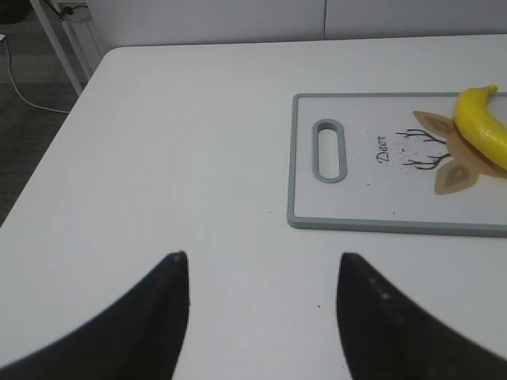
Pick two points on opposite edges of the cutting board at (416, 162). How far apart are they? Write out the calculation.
Real span: about 22.5 cm
Edge pixels: (290, 157), (487, 165)
Span in pixels = sqrt((487 - 290)^2 + (165 - 157)^2) = 197 px
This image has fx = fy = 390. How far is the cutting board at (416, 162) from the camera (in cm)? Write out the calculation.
Distance = focal length * real span / span in pixels = 390 * 22.5 / 197 = 44.5 cm
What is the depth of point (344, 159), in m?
0.468
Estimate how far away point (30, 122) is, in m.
1.719
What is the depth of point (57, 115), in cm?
173.5
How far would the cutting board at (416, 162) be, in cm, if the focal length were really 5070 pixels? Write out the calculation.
Distance = focal length * real span / span in pixels = 5070 * 22.5 / 197 = 579.1 cm
